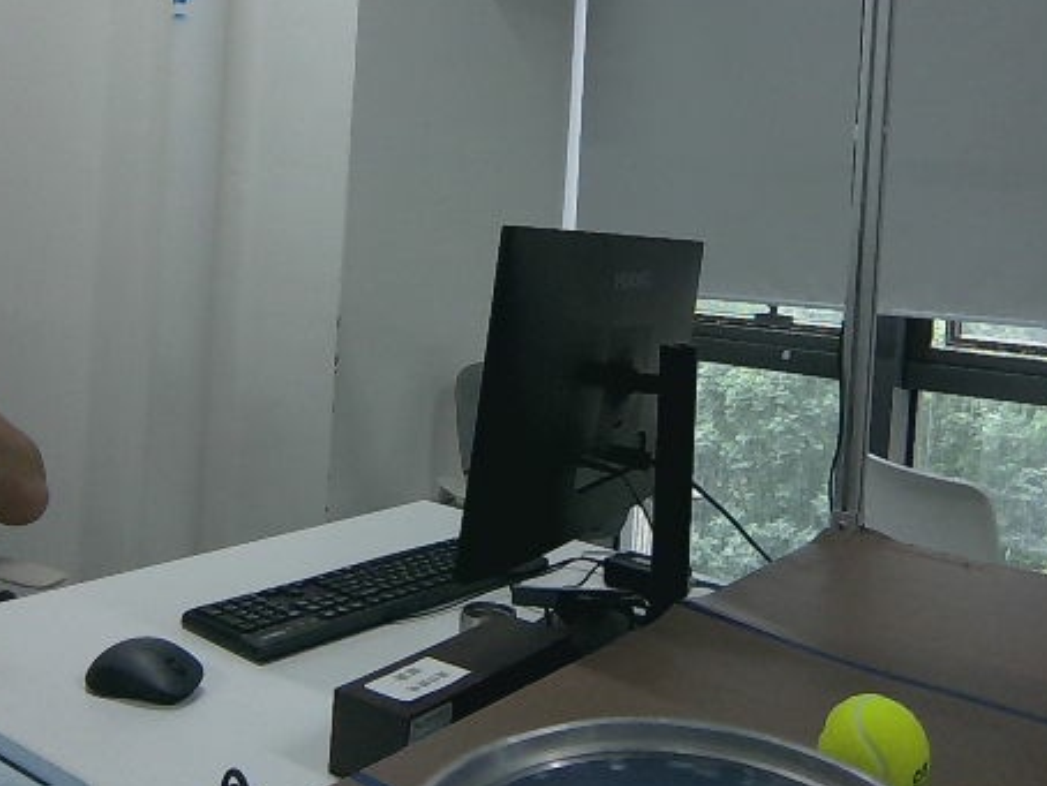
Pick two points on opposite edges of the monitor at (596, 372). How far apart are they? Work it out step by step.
Actual span: about 31.5 cm
Endpoints: (576, 537), (613, 233)
Span in pixels = sqrt((613 - 576)^2 + (537 - 233)^2) = 306 px
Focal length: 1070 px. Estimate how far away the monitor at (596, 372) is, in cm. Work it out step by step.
Depth = focal length * actual span / span in pixels = 1070 * 31.5 / 306 = 110.1 cm
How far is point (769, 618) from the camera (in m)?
0.976
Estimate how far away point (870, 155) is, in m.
1.282
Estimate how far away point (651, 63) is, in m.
2.891
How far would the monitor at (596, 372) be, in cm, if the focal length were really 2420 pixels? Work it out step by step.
Depth = focal length * actual span / span in pixels = 2420 * 31.5 / 306 = 249.1 cm
